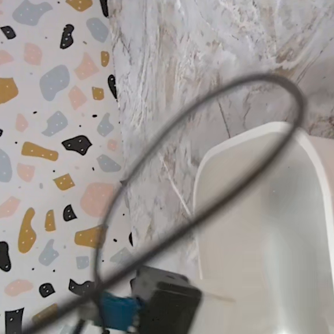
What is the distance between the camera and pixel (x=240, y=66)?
378 millimetres
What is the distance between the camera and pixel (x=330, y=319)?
271 millimetres
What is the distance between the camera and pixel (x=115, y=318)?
195 millimetres
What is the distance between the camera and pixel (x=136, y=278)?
204 millimetres
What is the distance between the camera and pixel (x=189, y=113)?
479 millimetres
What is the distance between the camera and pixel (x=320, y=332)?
282 millimetres
